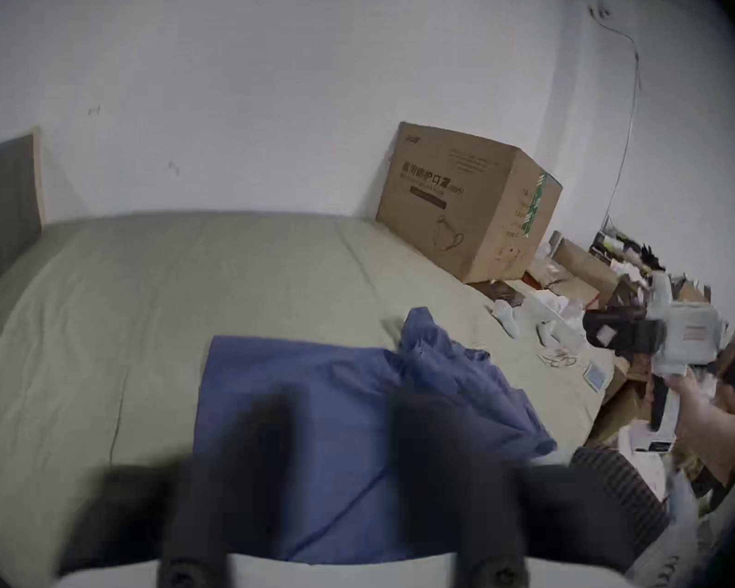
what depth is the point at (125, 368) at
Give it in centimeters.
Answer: 26.5
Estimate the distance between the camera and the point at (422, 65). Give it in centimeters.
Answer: 87.5
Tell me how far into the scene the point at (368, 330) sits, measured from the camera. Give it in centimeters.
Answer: 52.2
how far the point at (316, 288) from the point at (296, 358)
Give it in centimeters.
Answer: 23.8
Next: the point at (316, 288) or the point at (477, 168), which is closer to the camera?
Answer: point at (316, 288)
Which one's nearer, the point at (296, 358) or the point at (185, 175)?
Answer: point at (296, 358)
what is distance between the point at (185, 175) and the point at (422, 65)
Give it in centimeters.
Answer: 112.0
